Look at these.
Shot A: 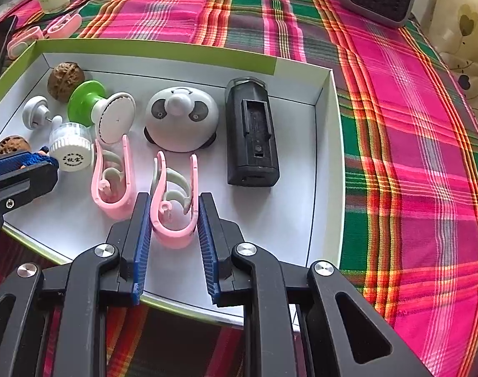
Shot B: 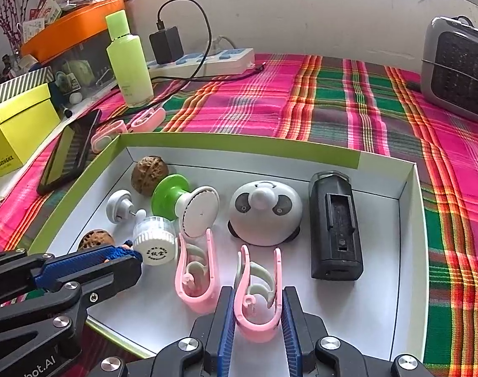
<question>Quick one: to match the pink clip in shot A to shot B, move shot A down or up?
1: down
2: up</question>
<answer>1</answer>
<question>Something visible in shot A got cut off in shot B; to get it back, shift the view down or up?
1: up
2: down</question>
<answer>2</answer>
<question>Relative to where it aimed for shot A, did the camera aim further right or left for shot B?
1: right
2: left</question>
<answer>2</answer>
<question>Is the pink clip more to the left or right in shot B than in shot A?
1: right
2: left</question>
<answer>1</answer>
